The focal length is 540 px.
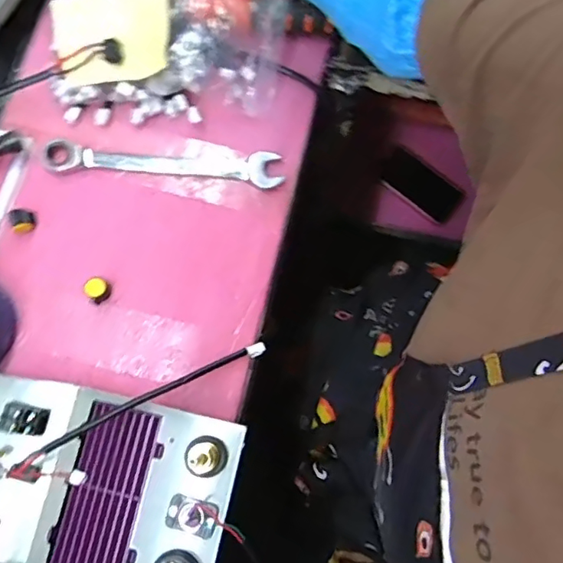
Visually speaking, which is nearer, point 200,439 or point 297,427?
point 200,439

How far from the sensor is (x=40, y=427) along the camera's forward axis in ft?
1.445

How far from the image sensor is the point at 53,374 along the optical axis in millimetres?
456

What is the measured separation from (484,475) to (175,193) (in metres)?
0.350

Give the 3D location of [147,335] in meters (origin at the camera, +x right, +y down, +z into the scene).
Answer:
(-0.116, 0.047, 0.470)

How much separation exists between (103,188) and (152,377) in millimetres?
177

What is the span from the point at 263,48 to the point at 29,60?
0.222 meters

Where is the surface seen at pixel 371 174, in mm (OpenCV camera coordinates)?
(153, -183, 923)

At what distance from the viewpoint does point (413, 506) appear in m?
0.323

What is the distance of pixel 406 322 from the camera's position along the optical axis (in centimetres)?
61.2

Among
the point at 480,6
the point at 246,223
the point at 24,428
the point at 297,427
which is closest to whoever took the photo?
the point at 480,6

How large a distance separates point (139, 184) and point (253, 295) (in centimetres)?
14.6

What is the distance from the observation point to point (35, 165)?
0.499 m

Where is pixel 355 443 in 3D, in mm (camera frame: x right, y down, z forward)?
(78, 169, 565)

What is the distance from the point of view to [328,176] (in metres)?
0.922

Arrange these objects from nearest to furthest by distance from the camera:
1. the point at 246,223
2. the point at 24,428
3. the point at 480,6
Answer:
the point at 480,6
the point at 24,428
the point at 246,223

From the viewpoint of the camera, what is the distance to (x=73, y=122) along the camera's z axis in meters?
0.511

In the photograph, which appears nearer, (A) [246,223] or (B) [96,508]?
(B) [96,508]

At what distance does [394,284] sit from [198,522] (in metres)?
0.378

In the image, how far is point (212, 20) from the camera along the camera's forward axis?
0.464 metres

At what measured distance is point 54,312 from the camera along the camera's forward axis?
1.534 ft

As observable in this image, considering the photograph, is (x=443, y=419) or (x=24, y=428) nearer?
(x=443, y=419)

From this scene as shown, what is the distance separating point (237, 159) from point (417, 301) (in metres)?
0.268
